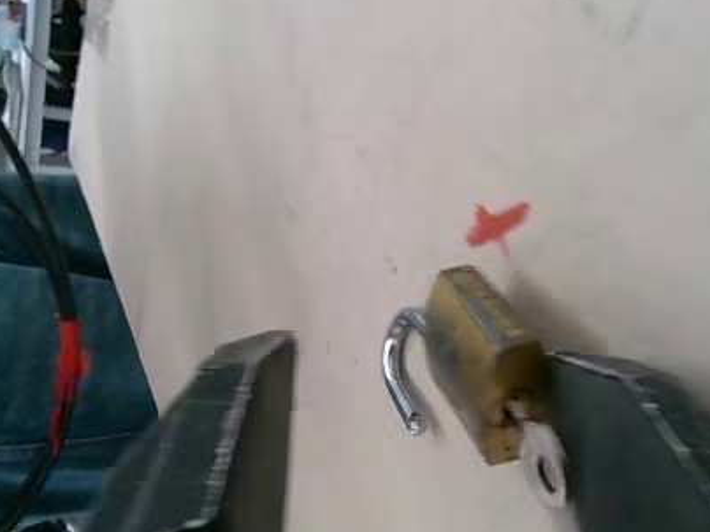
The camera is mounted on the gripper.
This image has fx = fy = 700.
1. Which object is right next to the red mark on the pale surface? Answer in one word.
Padlock
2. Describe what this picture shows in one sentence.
A brass padlock with its shackle open and a silvery key in it lies on a pale surface between dark gripper fingers, near a red mark.
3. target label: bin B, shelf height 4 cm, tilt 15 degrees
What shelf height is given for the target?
4 cm
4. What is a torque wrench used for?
Tightening bolts to a set torque
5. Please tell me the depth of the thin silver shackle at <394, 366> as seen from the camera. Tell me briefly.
The thin silver shackle at <394, 366> is at a depth of 14.0cm.
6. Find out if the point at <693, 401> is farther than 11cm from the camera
No.
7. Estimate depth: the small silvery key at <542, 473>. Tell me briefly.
Measured from the camera, the small silvery key at <542, 473> is 9.8cm away.
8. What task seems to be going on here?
Handling a padlock and its key
